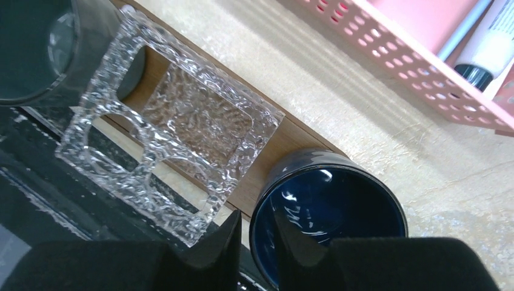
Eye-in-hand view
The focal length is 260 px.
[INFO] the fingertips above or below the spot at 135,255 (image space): Above.
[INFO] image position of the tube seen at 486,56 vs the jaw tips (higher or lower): Higher.
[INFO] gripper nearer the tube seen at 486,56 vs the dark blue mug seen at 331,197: The dark blue mug.
